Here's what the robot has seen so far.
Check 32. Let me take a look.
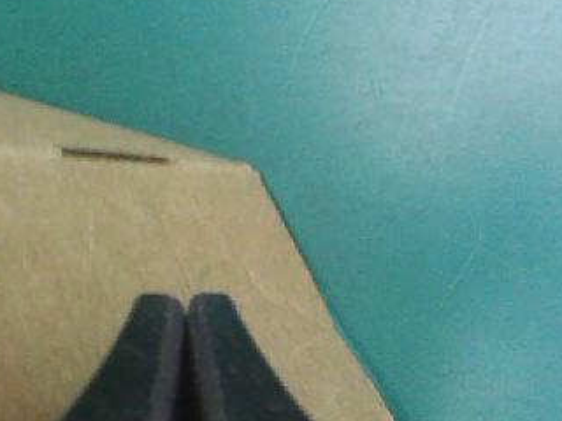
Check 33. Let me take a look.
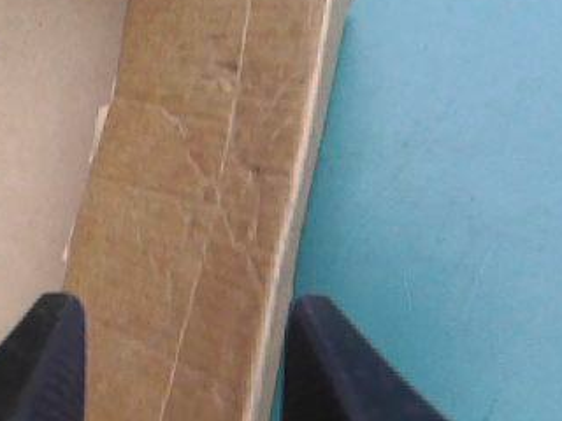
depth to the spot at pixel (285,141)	0.246 metres.
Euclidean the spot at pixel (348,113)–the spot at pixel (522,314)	0.097 metres.
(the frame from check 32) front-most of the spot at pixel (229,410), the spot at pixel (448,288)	The spot at pixel (229,410).
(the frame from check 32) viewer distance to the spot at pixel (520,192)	0.258 metres.
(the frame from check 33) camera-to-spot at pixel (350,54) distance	0.348 metres.
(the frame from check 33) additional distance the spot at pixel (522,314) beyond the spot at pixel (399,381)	0.236 metres.
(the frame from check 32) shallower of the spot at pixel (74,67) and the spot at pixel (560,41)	The spot at pixel (560,41).
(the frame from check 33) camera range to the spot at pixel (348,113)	0.346 metres.
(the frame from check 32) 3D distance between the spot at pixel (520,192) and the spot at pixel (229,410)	0.185 metres.
